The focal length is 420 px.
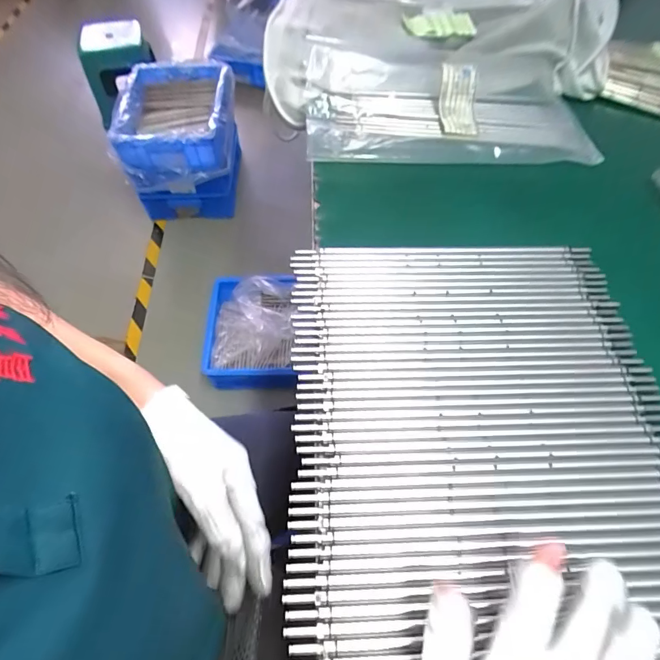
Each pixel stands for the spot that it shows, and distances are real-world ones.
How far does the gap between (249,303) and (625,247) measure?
79.9cm

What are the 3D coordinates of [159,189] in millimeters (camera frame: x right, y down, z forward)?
(-523, -429, 1278)

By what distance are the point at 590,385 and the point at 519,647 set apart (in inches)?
7.75

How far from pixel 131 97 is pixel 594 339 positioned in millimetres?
1340

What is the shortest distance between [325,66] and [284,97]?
0.262 ft

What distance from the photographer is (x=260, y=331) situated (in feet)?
3.46

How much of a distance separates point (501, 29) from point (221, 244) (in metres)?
1.06

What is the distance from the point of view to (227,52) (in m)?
1.60

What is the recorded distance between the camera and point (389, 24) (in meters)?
0.52

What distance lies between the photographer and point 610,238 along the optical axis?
535 mm

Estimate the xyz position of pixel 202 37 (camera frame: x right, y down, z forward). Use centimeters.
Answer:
(-56.2, -129.5, 184.4)

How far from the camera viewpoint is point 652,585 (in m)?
0.26

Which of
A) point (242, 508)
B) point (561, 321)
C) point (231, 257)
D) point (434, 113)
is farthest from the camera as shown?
point (231, 257)

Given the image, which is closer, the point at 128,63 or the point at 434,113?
the point at 434,113

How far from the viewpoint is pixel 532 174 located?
476mm

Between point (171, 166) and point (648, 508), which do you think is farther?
point (171, 166)

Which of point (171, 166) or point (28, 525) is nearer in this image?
point (28, 525)

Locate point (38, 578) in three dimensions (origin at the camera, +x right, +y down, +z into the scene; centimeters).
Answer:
(-9.9, 8.4, 14.2)

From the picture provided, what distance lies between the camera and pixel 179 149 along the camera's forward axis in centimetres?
115.0

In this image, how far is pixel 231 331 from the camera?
106.6 cm

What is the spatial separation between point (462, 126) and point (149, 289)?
106.4cm

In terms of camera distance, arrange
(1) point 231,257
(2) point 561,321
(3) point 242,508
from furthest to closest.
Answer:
(1) point 231,257 > (2) point 561,321 > (3) point 242,508

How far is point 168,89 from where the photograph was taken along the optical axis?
4.101ft
